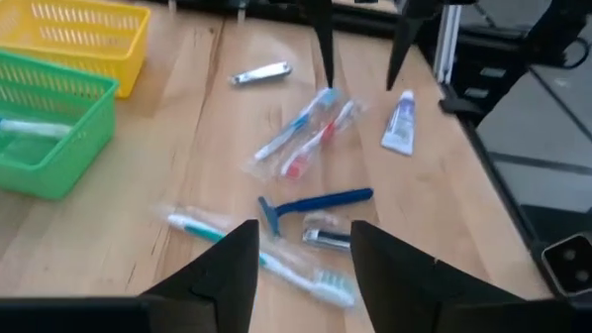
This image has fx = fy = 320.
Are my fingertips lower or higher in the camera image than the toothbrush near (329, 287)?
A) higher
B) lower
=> A) higher
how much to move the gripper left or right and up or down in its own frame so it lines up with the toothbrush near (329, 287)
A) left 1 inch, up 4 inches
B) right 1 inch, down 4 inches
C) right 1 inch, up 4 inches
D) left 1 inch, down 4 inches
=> B) right 1 inch, down 4 inches
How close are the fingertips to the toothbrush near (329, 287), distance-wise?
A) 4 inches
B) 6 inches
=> B) 6 inches
